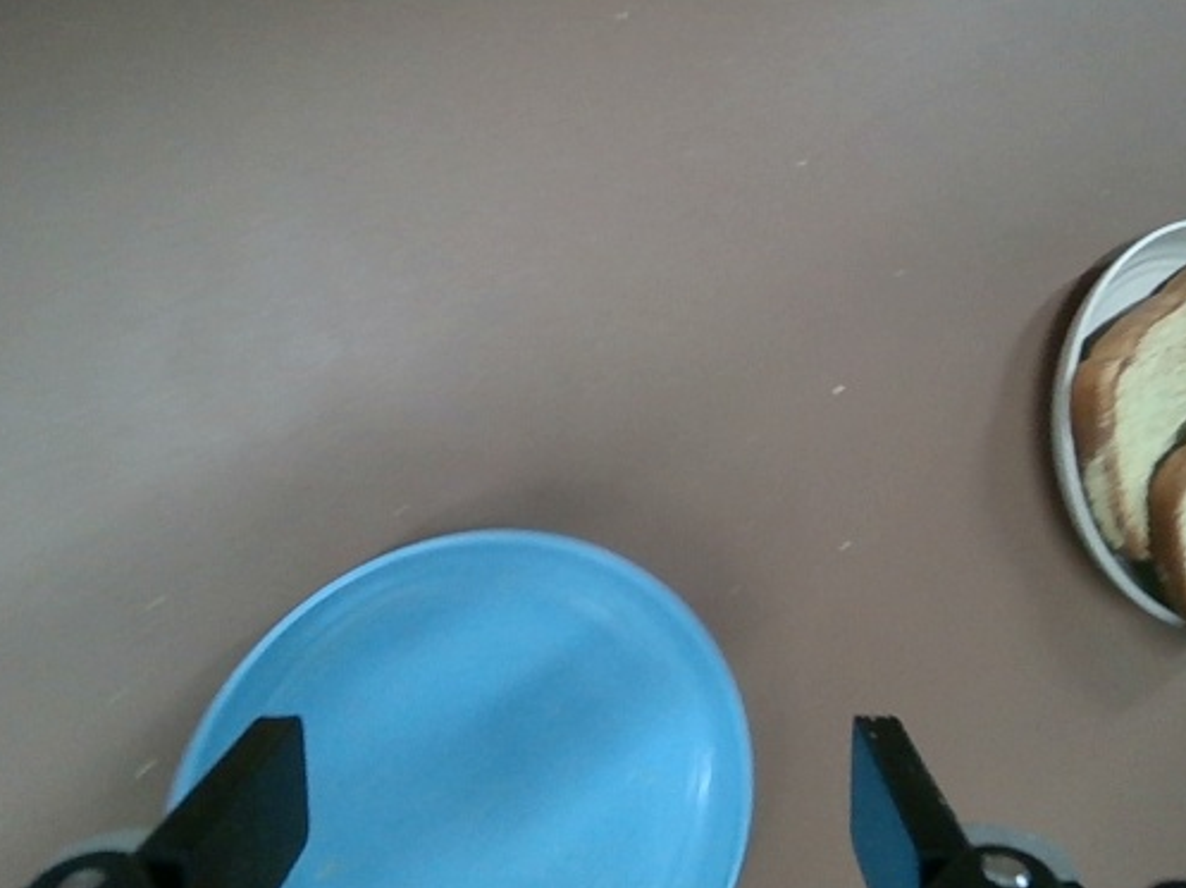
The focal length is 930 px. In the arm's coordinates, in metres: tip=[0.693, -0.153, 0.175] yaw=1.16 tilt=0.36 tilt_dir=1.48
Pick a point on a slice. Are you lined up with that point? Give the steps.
Slice: at (1165, 361)
Going straight down, the gripper lands at: (451, 575)
Error right in the picture ≈ 0.323 m
Error up in the picture ≈ 0.074 m
Picture right, in the arm's axes = (cos(yaw), sin(yaw)) = (cos(1.16), sin(1.16)) = (0.399, 0.917)
Picture up, in the arm's axes = (-sin(yaw), cos(yaw)) = (-0.917, 0.399)
Move = error right × picture right + error up × picture up = 0.323 × (0.399, 0.917) + 0.074 × (-0.917, 0.399) = (0.061, 0.326) m
New position = tip + move = (0.693, -0.153) + (0.061, 0.326) = (0.754, 0.173) m
Distance to move = √(0.061² + 0.326²) = 0.332 m
Lined up (within 0.02 m)? 0.332 ≥ 0.02, so no
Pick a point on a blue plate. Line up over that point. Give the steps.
Blue plate: at (523, 714)
Going straight down, the gripper lands at: (451, 575)
Error right in the picture ≈ 0.027 m
Error up in the picture ≈ -0.054 m
Picture right, in the arm's axes = (cos(yaw), sin(yaw)) = (cos(1.16), sin(1.16)) = (0.399, 0.917)
Picture up, in the arm's axes = (-sin(yaw), cos(yaw)) = (-0.917, 0.399)
Move = error right × picture right + error up × picture up = 0.027 × (0.399, 0.917) + (-0.054) × (-0.917, 0.399) = (0.060, 0.003) m
New position = tip + move = (0.693, -0.153) + (0.060, 0.003) = (0.753, -0.150) m
Distance to move = √(0.060² + 0.003²) = 0.060 m
Lined up already (within 0.02 m)? 0.060 ≥ 0.02, so no
